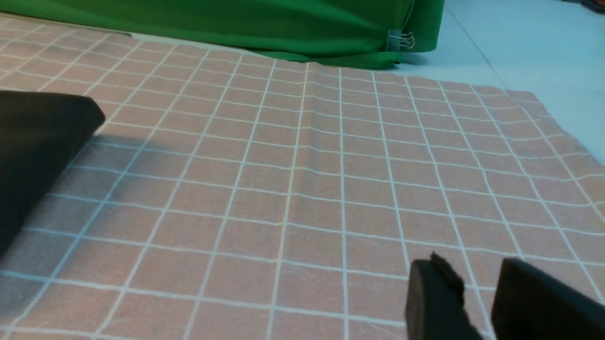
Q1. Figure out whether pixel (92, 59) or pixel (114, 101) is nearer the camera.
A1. The closer one is pixel (114, 101).

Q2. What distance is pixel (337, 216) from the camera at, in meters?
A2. It's roughly 0.359 metres from the lens.

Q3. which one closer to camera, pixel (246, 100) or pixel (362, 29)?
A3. pixel (246, 100)

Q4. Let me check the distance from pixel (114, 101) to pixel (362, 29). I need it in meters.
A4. approx 0.350 metres

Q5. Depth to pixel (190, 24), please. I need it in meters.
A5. Roughly 0.631 metres.

